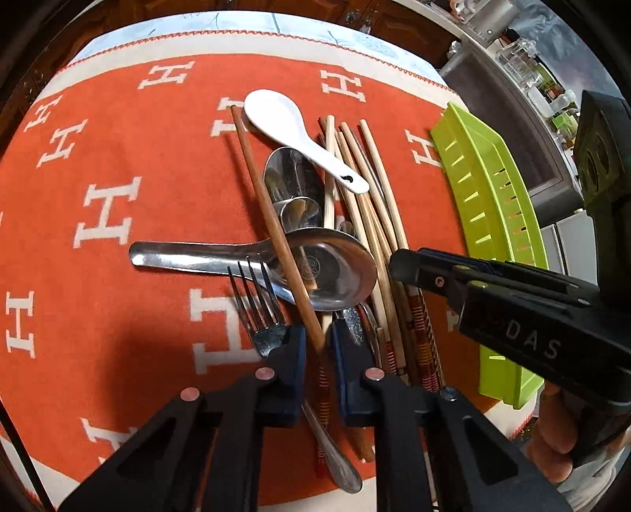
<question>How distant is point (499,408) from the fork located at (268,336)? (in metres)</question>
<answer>0.255 m</answer>
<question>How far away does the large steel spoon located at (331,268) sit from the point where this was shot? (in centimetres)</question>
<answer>12.5 cm</answer>
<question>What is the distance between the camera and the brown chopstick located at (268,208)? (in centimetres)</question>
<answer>11.7 cm</answer>
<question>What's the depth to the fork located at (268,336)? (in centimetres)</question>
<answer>12.4 cm</answer>
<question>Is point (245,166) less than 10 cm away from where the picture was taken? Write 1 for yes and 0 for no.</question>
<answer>0</answer>
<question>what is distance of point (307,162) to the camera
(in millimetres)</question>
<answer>134 mm</answer>
